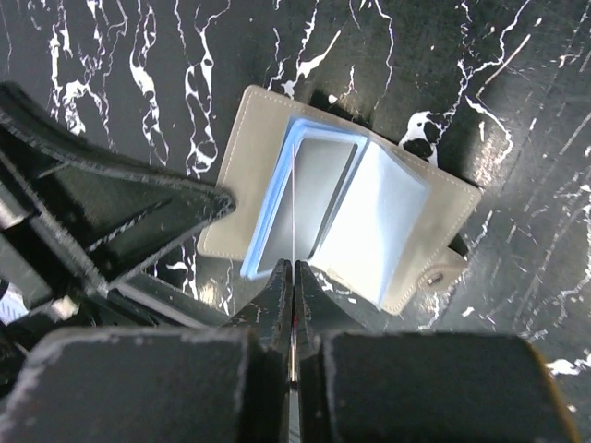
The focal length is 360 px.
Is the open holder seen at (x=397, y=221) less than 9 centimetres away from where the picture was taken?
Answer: nope
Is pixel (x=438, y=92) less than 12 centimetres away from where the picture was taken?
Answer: nope
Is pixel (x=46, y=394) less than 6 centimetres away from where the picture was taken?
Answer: yep
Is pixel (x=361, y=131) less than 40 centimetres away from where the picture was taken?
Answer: yep
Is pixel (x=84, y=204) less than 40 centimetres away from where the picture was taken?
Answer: yep
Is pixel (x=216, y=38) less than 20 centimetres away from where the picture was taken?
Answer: nope
